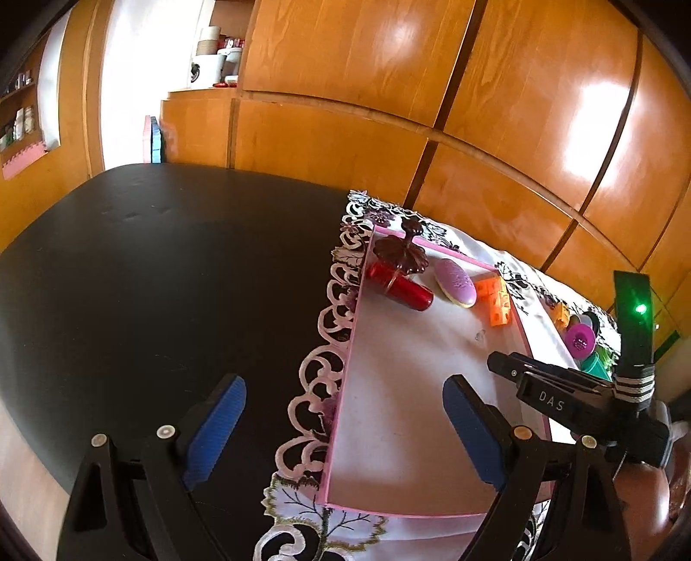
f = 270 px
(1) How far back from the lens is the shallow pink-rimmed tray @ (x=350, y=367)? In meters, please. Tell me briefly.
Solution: Somewhere near 0.205 metres.
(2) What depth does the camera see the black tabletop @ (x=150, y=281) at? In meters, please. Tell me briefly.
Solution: Roughly 0.222 metres.
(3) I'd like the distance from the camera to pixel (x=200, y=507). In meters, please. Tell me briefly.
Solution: 0.107 metres or so.
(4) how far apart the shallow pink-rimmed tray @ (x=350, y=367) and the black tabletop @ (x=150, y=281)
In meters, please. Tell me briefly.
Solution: About 0.218 metres.
